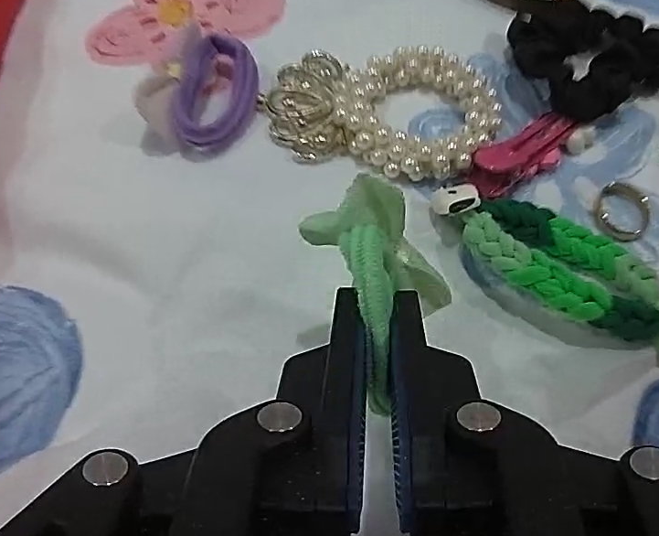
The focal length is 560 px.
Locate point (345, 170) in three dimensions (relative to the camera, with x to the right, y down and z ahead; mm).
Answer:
(5, -33, 192)

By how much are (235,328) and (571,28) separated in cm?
17.8

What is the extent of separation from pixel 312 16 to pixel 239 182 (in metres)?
0.086

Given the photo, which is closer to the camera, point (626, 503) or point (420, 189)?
point (626, 503)

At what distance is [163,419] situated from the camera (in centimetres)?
14.9

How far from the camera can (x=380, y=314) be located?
0.390ft

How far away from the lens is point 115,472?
0.074 metres

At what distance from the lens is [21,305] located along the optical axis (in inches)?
6.41

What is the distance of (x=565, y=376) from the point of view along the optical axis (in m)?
0.156

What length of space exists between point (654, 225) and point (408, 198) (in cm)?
9.9

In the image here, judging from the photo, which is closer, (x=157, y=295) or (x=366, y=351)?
(x=366, y=351)

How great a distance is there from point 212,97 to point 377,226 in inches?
4.10

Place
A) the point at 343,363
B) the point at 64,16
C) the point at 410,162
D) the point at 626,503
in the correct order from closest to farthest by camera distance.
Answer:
the point at 626,503 < the point at 343,363 < the point at 410,162 < the point at 64,16

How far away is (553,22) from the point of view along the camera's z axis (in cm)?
20.7

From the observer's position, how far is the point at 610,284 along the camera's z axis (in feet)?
0.577

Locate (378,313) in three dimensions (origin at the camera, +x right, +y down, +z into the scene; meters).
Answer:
(0.010, 0.010, 0.119)

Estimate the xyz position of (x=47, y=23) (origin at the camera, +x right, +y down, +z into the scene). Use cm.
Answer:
(-12.9, -10.3, 21.4)

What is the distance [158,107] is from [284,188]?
53 millimetres

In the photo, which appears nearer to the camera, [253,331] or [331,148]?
[253,331]

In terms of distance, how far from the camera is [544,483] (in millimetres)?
69

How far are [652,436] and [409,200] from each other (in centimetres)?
11.1

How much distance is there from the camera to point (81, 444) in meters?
0.143

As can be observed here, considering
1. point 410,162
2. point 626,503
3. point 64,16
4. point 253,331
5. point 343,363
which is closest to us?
point 626,503
